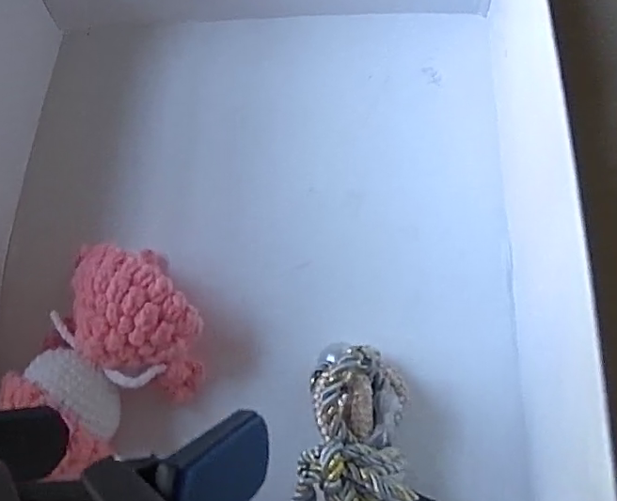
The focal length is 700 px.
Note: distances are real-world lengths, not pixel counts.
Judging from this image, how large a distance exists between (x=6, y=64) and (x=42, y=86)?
43 mm

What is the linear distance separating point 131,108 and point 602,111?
37.3 cm

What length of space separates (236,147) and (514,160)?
0.457 feet

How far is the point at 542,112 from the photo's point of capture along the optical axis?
231mm

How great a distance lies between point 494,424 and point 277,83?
206 millimetres

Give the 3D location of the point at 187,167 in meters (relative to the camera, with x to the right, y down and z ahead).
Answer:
(-0.062, -0.041, 0.351)

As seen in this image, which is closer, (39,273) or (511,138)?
(511,138)

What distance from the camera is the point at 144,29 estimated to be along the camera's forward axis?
39.4 cm

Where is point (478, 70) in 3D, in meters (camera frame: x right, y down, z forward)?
(0.088, -0.096, 0.354)

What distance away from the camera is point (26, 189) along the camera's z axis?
36.1 centimetres

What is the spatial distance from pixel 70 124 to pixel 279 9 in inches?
5.27

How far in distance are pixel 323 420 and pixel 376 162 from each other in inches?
5.41

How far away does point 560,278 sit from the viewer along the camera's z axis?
0.687ft

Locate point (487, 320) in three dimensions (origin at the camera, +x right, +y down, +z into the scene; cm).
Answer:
(7.8, 3.1, 29.9)

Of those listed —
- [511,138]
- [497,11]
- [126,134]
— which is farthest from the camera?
[126,134]

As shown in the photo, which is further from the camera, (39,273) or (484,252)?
(39,273)

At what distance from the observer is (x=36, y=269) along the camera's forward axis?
13.42 inches

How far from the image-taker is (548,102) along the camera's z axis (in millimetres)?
220

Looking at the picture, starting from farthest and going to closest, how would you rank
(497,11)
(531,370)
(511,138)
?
(497,11), (511,138), (531,370)

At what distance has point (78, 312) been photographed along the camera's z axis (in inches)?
11.30

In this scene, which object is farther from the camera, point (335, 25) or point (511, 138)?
point (335, 25)

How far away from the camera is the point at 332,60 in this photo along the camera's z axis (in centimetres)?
36.8

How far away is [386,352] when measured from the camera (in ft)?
0.98
